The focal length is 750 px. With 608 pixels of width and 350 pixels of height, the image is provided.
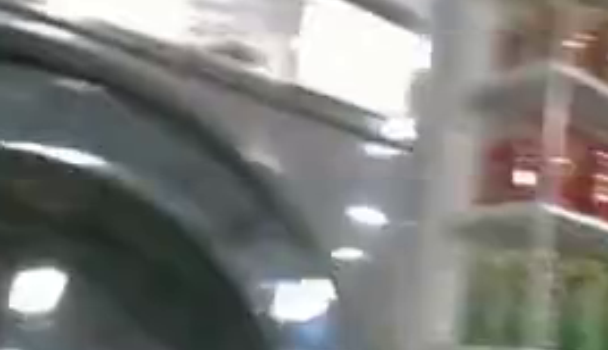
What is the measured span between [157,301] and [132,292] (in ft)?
0.06

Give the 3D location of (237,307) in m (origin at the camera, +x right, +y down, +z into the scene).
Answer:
(-0.052, 0.107, 0.618)

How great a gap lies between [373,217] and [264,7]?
203 mm

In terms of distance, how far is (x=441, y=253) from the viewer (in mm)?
1828

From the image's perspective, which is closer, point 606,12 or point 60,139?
point 60,139

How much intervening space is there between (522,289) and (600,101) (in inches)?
19.60

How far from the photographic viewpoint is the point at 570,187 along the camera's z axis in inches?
71.15

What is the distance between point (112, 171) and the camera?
589 mm

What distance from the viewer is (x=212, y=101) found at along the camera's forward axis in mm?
630

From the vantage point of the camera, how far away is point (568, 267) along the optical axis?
174.3 cm

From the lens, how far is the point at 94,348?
566mm

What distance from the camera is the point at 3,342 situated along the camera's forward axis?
53.7 cm

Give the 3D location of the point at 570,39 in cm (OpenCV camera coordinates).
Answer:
(64.6, -33.1, 180.0)

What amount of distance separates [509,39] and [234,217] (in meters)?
1.49

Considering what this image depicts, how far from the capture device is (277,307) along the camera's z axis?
63.4cm

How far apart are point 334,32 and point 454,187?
48.69 inches

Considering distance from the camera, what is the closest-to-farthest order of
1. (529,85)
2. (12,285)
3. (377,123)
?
(12,285), (377,123), (529,85)

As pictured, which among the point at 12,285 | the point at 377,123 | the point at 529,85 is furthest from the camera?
the point at 529,85

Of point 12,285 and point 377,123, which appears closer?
point 12,285

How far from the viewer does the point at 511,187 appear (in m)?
1.76

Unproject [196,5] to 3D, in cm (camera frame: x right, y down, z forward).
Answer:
(-7.9, -12.7, 62.9)

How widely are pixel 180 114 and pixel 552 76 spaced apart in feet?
4.08

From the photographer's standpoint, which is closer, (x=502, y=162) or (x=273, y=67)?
(x=273, y=67)
